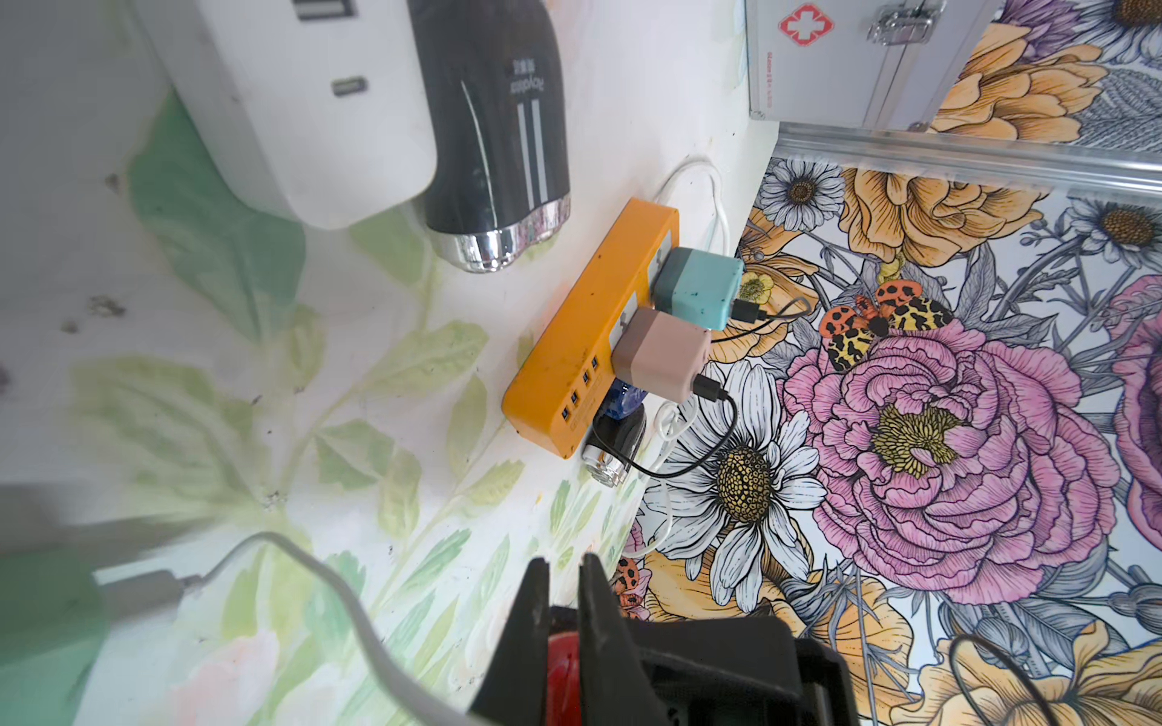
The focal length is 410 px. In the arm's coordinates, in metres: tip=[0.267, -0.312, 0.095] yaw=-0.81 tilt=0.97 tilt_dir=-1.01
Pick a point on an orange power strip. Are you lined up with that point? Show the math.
Orange power strip: pixel (563, 382)
Where the gripper would land, going straight down: (346, 415)
Offset right in the picture ~ 0.092 m
Offset up in the picture ~ -0.039 m, ignoring height (the point only appears above the landing spot because of the viewpoint)
Picture right, in the arm's axes = (cos(yaw), sin(yaw)) = (cos(-0.81), sin(-0.81)) = (0.689, -0.724)
Picture up, in the arm's axes = (-sin(yaw), cos(yaw)) = (0.724, 0.689)
Move = offset right * picture right + offset up * picture up = 0.092 * (0.689, -0.724) + (-0.039) * (0.724, 0.689) = (0.035, -0.093) m
Goal = tip + move = (0.267, -0.312) + (0.035, -0.093) = (0.302, -0.405) m
Distance to move = sqrt(0.035**2 + (-0.093)**2) = 0.099 m
Lined up (within 0.02 m)? 0.099 >= 0.02, so no
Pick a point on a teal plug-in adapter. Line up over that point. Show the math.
Teal plug-in adapter: pixel (699, 278)
Where the gripper would land, going straight down: (346, 415)
Offset right in the picture ~ 0.196 m
Offset up in the picture ~ -0.019 m, ignoring height (the point only appears above the landing spot because of the viewpoint)
Picture right, in the arm's axes = (cos(yaw), sin(yaw)) = (cos(-0.81), sin(-0.81)) = (0.689, -0.724)
Picture up, in the arm's axes = (-sin(yaw), cos(yaw)) = (0.724, 0.689)
Move = offset right * picture right + offset up * picture up = 0.196 * (0.689, -0.724) + (-0.019) * (0.724, 0.689) = (0.121, -0.155) m
Goal = tip + move = (0.267, -0.312) + (0.121, -0.155) = (0.388, -0.467) m
Distance to move = sqrt(0.121**2 + (-0.155)**2) = 0.197 m
Lined up before moving (within 0.02 m)? 0.197 >= 0.02, so no
